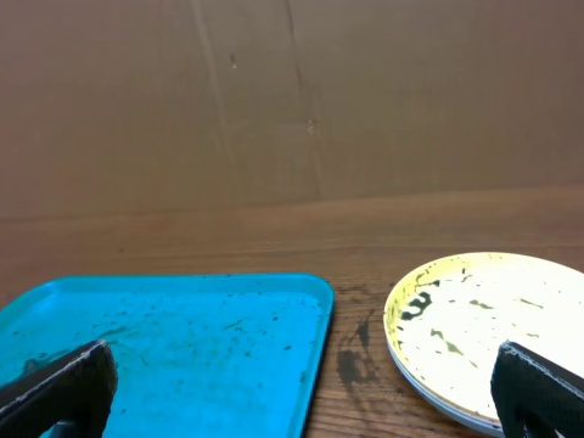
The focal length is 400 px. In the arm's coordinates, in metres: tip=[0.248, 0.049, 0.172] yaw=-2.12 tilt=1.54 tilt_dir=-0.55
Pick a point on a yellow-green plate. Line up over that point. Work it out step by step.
Yellow-green plate: pixel (477, 299)
Where the gripper would land: below the picture
Gap right in the picture ≈ 0.128 m
Gap up in the picture ≈ 0.216 m
Picture right, in the arm's axes = (cos(yaw), sin(yaw)) = (cos(-2.12), sin(-2.12)) = (-0.522, -0.853)
Picture up, in the arm's axes = (-sin(yaw), cos(yaw)) = (0.853, -0.522)
Move = gap right * picture right + gap up * picture up = 0.128 * (-0.522, -0.853) + 0.216 * (0.853, -0.522) = (0.117, -0.222) m
Goal = tip + move = (0.248, 0.049) + (0.117, -0.222) = (0.365, -0.173) m
Length of the move = sqrt(0.117^2 + (-0.222)^2) = 0.251 m
Lined up before the move (within 0.02 m)? 0.251 >= 0.02, so no
